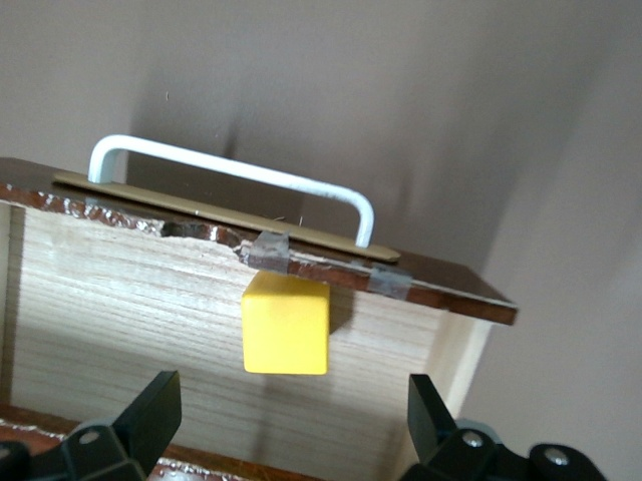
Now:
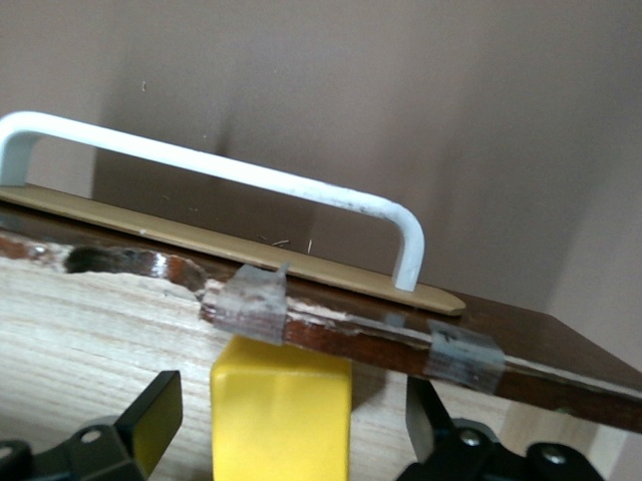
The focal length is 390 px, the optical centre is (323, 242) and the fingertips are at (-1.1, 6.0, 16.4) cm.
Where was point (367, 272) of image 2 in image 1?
[339, 236]
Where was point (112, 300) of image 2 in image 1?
[164, 259]
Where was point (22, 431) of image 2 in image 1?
[102, 353]
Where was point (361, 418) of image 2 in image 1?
[338, 337]
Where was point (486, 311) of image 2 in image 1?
[415, 260]
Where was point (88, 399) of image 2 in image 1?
[148, 329]
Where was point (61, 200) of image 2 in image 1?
[139, 192]
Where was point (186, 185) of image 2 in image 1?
[205, 178]
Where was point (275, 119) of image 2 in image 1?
[272, 122]
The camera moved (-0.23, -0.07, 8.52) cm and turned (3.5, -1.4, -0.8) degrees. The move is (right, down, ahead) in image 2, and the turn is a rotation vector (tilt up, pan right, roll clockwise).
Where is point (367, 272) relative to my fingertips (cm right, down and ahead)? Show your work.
Match in image 1: (339, 236)
Lens distortion: small
Corrected for the turn = (339, 236) rotated by (-3.5, 1.4, 0.8) degrees = (348, 260)
Disparity in x = 348 - 367 = -19 px
Pixels from centre = 348 - 323 = 25 px
Depth = (focal length × move right - pixels from centre × move ahead) / disparity = (390 × (-0.23) - 25 × 8.52) / (-19) = (-89.7 - 213) / (-19) = -302.7 / (-19) = 15.9 cm
Right of the camera = (x - centre x) × depth / focal length = (367 - 323) × 15.9 / 390 = 1.8 cm
Down from the camera = (y - centre y) × depth / focal length = (272 - 242) × 15.9 / 390 = 1.2 cm
Offset = (right, down, depth) - fingertips = (1.8, 1.2, 15.9) - (-1.1, 6.0, 16.4) = (2.9, -4.8, -0.5) cm
Between the fingers? no
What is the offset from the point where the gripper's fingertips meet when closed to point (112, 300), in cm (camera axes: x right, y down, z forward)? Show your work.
Match in image 1: (164, 259)
Lens distortion: small
Corrected for the turn = (164, 259) rotated by (-3.5, 1.4, 0.8) degrees = (174, 281)
Disparity in x = 174 - 112 = 62 px
Pixels from centre = 174 - 323 = -149 px
Depth = (focal length × move right - pixels from centre × move ahead) / disparity = (390 × (-0.23) - (-149) × 8.52) / 62 = (-89.7 - (-1269.48)) / 62 = 1179.78 / 62 = 19.0 cm
Right of the camera = (x - centre x) × depth / focal length = (112 - 323) × 19.0 / 390 = -10.3 cm
Down from the camera = (y - centre y) × depth / focal length = (300 - 242) × 19.0 / 390 = 2.8 cm
Offset = (right, down, depth) - fingertips = (-10.3, 2.8, 19.0) - (-1.1, 6.0, 16.4) = (-9.2, -3.2, 2.6) cm
Between the fingers? no
